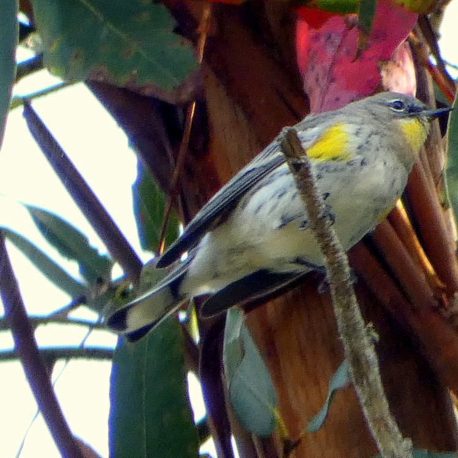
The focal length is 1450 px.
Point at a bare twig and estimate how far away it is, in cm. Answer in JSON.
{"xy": [83, 196], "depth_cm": 52.1}
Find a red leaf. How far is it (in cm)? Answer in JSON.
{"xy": [341, 60], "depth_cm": 50.5}
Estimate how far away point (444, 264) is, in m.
0.50
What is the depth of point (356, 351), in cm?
41.0
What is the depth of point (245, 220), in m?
0.58
